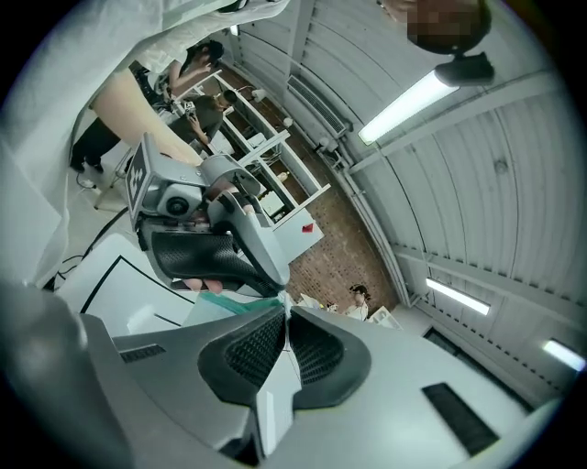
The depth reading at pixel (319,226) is 8.5 feet.
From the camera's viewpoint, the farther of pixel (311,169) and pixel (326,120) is pixel (311,169).
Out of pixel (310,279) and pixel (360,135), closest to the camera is pixel (360,135).
